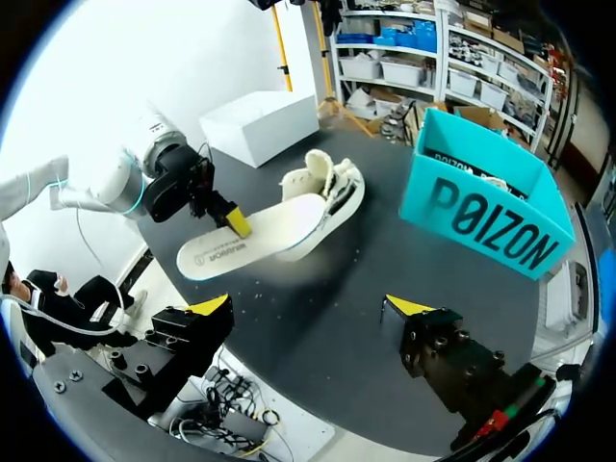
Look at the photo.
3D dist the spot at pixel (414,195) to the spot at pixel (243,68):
186.8 cm
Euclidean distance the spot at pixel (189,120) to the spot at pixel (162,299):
140.9 cm
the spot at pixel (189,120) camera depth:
126.6 cm
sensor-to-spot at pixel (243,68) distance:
133.4 cm
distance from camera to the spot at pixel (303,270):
35.0 cm
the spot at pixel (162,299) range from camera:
115.3 cm
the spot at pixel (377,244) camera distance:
36.0 cm
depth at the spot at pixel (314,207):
31.8 cm
